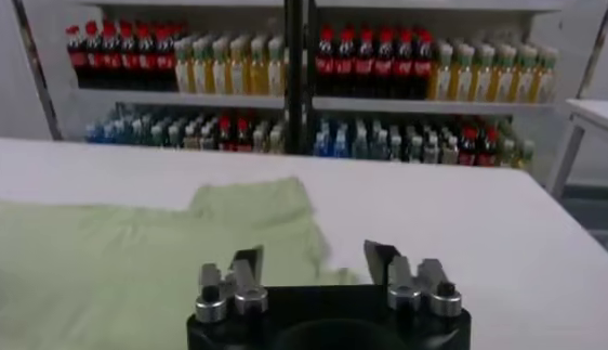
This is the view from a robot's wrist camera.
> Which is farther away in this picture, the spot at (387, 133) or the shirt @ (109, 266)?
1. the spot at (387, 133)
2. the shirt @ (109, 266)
1
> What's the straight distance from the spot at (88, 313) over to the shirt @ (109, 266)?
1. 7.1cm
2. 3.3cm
1
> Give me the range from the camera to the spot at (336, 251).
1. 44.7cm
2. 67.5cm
1
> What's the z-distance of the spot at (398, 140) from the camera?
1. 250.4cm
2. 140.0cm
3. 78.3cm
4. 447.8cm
2
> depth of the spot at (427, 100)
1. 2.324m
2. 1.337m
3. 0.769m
2
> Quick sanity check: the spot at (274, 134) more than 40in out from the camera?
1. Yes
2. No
1
